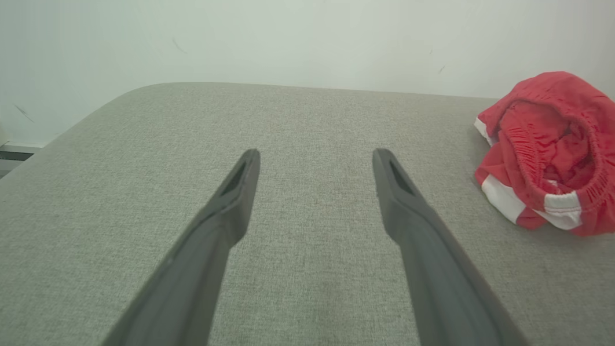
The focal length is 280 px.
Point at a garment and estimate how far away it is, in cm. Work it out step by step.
Location: (568, 171)
Edges: (520, 225), (605, 95)
Size in pixels = √((605 - 520)² + (225 - 95)²) = 155 px
Real size ≈ 12.5 cm
Depth = focal length · real size / size in pixels = 280 · 12.5 / 155 = 22.6 cm
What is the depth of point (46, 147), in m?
0.309
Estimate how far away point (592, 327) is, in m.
0.171
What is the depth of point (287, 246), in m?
0.210
